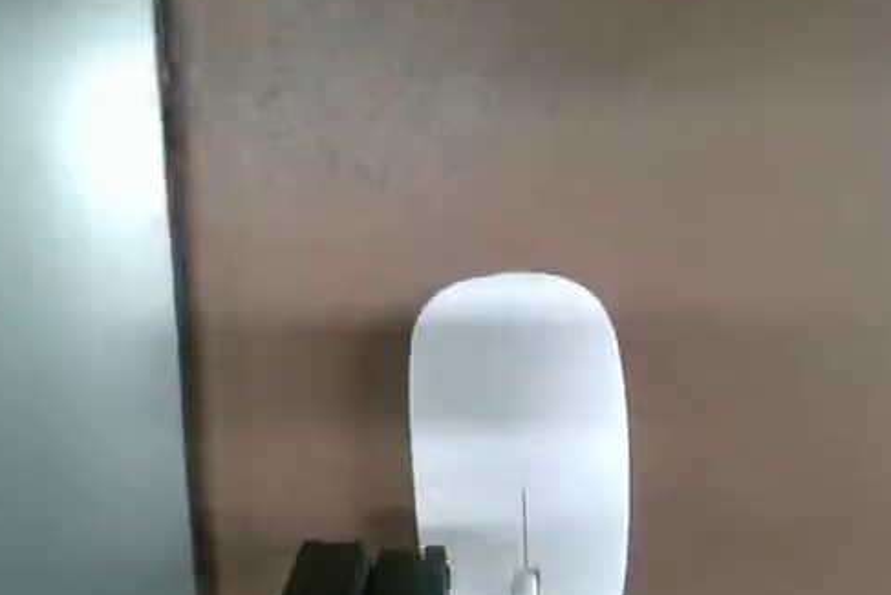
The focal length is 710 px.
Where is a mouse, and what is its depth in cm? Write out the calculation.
Position in the image: (518, 458)
Opposite edges: (411, 469), (629, 458)
Apparent size = √((629 - 411)² + (469 - 458)²) = 218 px
Real size ≈ 6.0 cm
Distance from the camera = focal length · real size / apparent size = 710 · 6.0 / 218 = 19.5 cm
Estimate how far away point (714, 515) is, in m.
0.21
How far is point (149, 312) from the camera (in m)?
0.20
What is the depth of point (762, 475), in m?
0.21
